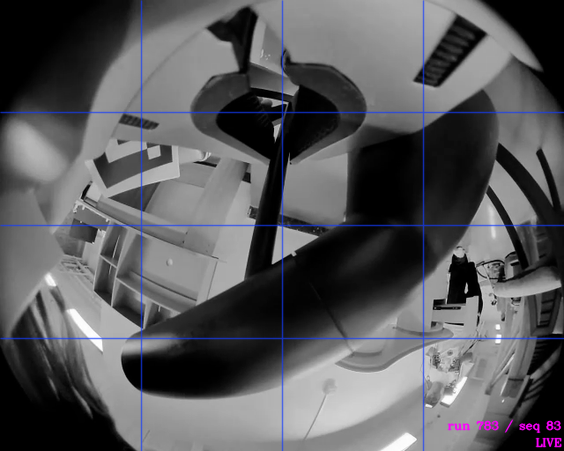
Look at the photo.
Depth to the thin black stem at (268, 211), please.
61 millimeters
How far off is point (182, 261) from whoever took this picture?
715 millimeters
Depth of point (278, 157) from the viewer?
71 millimeters
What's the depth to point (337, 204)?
699 millimeters
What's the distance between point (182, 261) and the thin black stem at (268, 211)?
934 millimeters
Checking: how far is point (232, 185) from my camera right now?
766 millimeters
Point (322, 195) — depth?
663 millimeters
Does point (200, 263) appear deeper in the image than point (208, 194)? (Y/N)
Y
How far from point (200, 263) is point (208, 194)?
488 millimeters
